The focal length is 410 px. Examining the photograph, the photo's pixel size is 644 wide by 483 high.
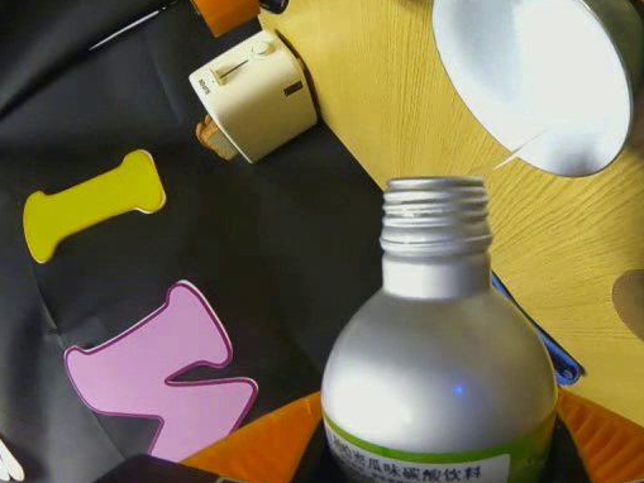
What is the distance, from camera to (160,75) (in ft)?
2.06

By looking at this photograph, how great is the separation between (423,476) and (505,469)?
0.066ft

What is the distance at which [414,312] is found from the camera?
3.68 inches

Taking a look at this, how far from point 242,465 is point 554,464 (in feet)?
0.28

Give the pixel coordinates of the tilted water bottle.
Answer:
[439,409]

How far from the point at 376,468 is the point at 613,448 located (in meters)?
0.06

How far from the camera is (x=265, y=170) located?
63.2 centimetres

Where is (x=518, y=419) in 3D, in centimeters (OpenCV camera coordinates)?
(4.2, 4.9, 7.9)

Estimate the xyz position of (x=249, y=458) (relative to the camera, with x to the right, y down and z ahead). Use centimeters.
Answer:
(-2.5, 6.8, 9.8)

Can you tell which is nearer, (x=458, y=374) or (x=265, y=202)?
(x=458, y=374)

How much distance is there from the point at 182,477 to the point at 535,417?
3.54 inches

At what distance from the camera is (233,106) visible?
0.52 metres

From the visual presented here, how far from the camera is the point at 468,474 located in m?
0.08

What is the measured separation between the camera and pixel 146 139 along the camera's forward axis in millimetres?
627

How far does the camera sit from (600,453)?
0.07 meters

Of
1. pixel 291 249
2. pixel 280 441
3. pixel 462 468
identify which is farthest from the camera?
pixel 291 249

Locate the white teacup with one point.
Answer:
(537, 66)

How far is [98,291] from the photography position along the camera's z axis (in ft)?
1.81

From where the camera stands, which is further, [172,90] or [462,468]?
[172,90]
